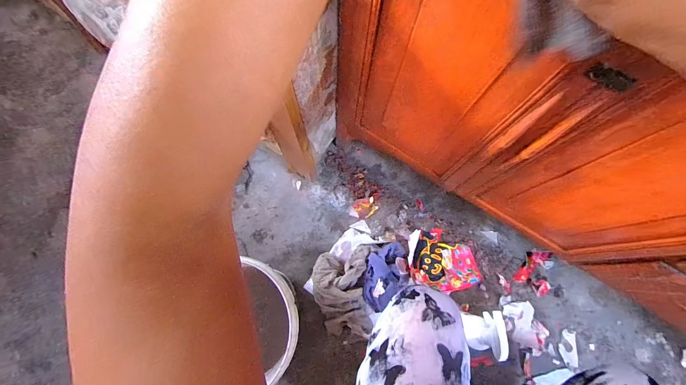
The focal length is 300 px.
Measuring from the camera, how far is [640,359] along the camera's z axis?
0.76 m

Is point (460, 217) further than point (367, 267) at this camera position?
Yes

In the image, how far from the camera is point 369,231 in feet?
2.71

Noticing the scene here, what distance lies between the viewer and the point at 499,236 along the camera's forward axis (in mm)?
837

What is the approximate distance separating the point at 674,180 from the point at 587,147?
0.10 meters

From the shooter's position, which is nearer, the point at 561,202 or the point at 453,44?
the point at 453,44

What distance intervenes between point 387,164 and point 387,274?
12.46 inches

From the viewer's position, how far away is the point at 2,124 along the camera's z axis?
0.85m

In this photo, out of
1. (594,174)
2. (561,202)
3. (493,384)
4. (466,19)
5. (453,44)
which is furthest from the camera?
(493,384)

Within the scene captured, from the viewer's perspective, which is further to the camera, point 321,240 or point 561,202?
point 321,240

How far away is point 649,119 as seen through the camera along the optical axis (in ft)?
1.00

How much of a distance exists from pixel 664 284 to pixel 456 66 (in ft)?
1.80

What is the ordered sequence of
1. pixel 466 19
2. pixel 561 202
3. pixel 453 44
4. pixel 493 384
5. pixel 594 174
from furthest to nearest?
pixel 493 384
pixel 561 202
pixel 594 174
pixel 453 44
pixel 466 19

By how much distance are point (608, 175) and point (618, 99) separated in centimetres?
14.9

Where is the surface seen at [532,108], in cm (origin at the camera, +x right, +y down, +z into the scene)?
(23.3, -10.3, 37.0)

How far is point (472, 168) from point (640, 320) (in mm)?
690

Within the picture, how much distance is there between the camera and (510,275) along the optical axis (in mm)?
806

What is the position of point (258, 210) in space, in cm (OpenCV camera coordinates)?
(-23.4, 4.9, 83.7)

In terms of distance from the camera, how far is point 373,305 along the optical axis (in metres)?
0.75

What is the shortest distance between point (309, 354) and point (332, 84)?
64.6 centimetres

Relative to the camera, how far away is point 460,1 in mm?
321

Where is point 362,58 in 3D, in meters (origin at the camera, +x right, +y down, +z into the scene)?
(0.032, -0.216, 0.485)

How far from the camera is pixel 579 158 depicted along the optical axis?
408mm
